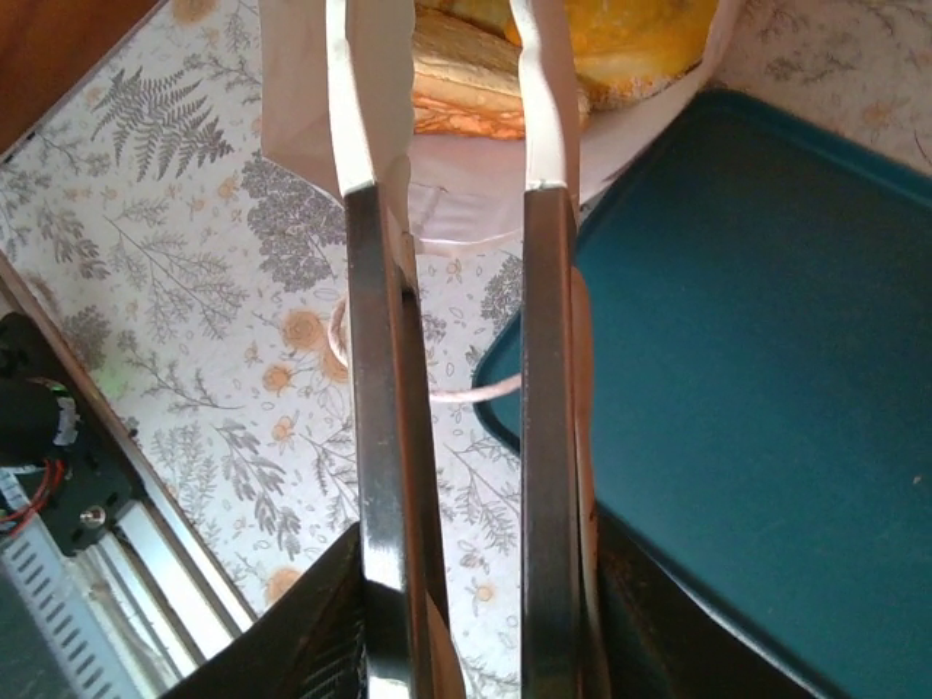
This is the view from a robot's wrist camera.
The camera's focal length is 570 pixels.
Q1. After turning the printed photo 360 degrees, which side of the ridged pastry @ (463, 86) is the yellow roll @ (641, 32) on, right or left?
A1. right

Q2. Which side of the ridged pastry @ (463, 86), right or left in the camera view, faces away from the yellow roll @ (641, 32)?
A2. left

